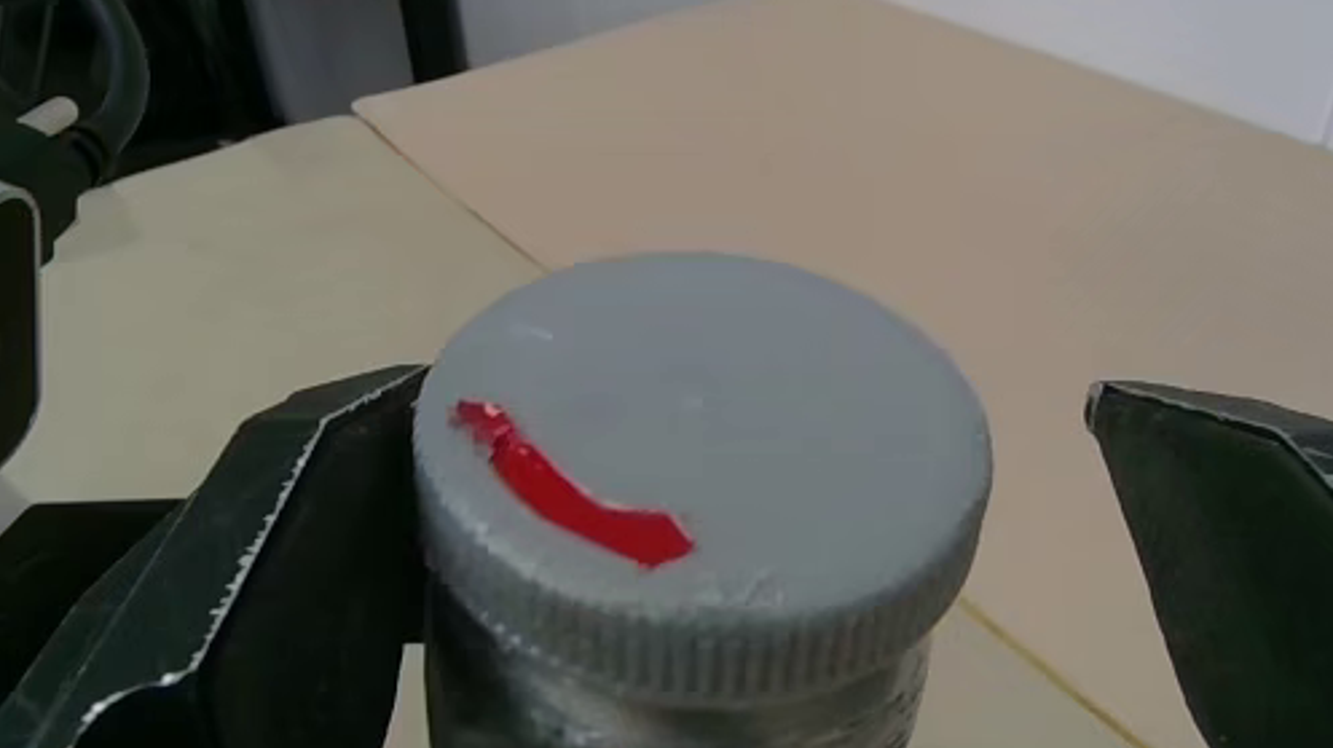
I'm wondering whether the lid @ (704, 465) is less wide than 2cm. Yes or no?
no
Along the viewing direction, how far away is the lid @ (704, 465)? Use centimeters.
7.7cm
